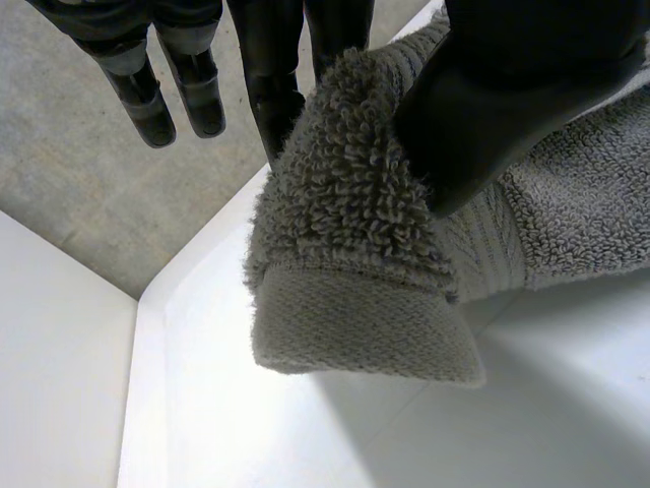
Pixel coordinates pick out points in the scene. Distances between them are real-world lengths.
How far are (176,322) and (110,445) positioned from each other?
5.92 inches

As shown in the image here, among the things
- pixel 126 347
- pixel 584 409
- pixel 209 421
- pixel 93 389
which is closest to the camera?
pixel 584 409

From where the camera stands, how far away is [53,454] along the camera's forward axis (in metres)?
0.33

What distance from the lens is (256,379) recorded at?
30.9cm

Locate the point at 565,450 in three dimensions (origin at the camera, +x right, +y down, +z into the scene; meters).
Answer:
(0.088, 0.075, 0.145)

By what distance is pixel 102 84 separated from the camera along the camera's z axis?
1.828 ft

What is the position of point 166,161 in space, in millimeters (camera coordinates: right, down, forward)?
(-250, -135, 621)

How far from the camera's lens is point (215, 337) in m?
0.40

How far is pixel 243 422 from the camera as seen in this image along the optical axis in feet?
0.93

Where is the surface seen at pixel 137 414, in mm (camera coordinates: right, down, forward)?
(-192, 170, 403)

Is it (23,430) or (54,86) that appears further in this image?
(54,86)

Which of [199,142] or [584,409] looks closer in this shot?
[584,409]

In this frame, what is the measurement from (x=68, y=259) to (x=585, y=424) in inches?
25.90

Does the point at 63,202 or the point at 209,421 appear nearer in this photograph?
the point at 209,421

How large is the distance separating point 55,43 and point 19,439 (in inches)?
19.13

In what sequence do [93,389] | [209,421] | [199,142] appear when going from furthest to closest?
[199,142], [93,389], [209,421]

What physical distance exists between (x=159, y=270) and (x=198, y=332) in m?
0.29

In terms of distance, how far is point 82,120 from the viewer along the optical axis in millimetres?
563

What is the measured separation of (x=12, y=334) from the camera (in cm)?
39.5

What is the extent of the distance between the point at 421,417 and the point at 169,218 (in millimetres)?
566

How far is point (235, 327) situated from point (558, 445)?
11.65 inches

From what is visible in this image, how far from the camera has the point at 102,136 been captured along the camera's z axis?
1.897 ft

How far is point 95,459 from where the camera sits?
0.35 m
